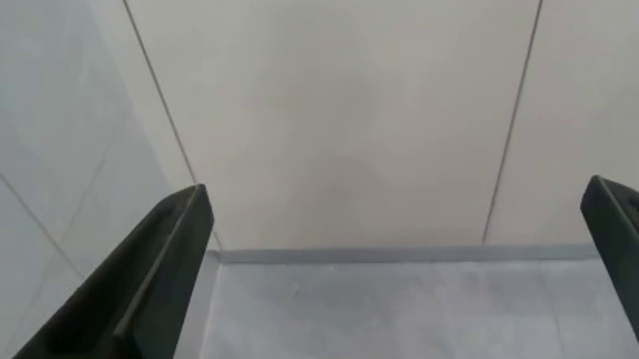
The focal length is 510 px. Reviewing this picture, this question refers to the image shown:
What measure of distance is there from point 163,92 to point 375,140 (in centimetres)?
23.1

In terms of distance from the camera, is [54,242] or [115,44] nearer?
[54,242]

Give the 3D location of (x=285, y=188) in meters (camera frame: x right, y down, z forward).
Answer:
(-0.041, 0.011, 0.640)

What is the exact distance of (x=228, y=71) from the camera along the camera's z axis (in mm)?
529

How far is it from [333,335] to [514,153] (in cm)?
36.8

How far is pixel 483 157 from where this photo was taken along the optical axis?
1.956ft

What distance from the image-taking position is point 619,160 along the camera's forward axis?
0.593 m

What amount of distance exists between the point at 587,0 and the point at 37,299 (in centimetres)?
53.9

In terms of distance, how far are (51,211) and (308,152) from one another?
0.269 m

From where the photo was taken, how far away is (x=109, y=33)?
0.509m

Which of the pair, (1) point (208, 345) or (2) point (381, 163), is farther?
(1) point (208, 345)

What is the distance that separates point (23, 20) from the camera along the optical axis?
0.419m

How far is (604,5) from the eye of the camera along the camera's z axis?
46.4 centimetres

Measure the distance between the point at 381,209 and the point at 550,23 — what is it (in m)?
0.297

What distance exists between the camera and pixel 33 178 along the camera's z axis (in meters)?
0.420

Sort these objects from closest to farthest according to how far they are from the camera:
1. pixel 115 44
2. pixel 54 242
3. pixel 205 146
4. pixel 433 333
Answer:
pixel 54 242, pixel 115 44, pixel 205 146, pixel 433 333

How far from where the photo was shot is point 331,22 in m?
0.488

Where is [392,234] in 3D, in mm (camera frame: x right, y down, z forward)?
(101, 76, 697)

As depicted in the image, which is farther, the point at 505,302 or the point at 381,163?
the point at 505,302

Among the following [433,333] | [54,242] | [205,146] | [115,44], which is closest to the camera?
[54,242]

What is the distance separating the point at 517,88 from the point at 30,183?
1.505 ft

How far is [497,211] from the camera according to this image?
66.1 cm

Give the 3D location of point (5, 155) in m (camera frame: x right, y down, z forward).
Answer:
(-0.228, -0.016, 0.392)
